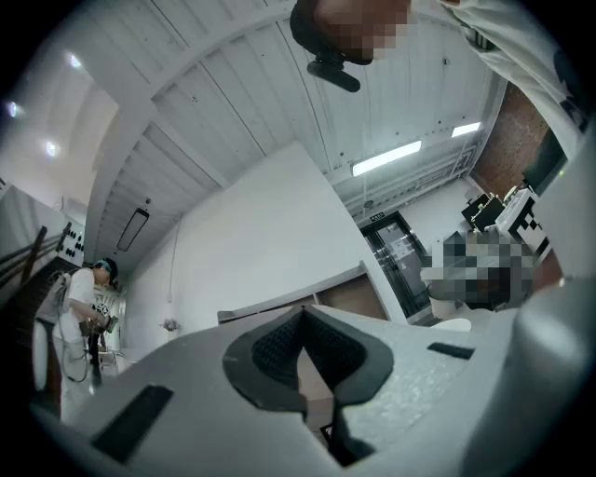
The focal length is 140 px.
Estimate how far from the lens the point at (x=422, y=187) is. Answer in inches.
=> 113.5 in
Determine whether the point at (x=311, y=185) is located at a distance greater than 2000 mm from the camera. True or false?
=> false
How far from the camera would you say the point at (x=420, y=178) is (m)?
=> 2.632 m
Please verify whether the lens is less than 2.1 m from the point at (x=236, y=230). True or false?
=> true
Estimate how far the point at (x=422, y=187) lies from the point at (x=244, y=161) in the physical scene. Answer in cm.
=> 415.4 cm
